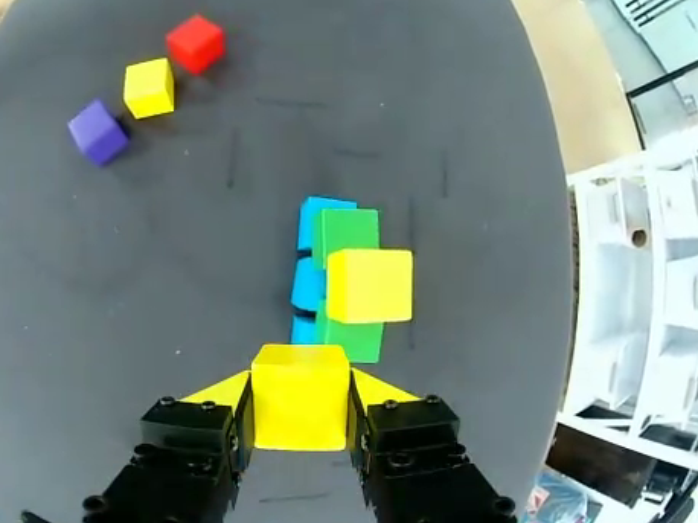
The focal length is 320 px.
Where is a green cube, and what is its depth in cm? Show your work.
Pixel: (340, 229)
Endpoints: (314, 239), (378, 239)
Apparent size = 378 − 314 = 64 px
Real size ≈ 3.2 cm
Depth = focal length × real size / apparent size = 320 × 3.2 / 64 = 16.0 cm
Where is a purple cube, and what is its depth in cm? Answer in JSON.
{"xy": [99, 137], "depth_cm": 16.3}
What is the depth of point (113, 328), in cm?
18.5
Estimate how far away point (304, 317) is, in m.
0.19
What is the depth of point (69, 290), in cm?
18.0
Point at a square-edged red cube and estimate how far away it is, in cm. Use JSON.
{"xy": [195, 46], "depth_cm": 17.7}
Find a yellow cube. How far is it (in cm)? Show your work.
Pixel: (371, 279)
Endpoints: (369, 249), (369, 322)
Apparent size = 322 − 249 = 73 px
Real size ≈ 2.9 cm
Depth = focal length × real size / apparent size = 320 × 2.9 / 73 = 12.7 cm
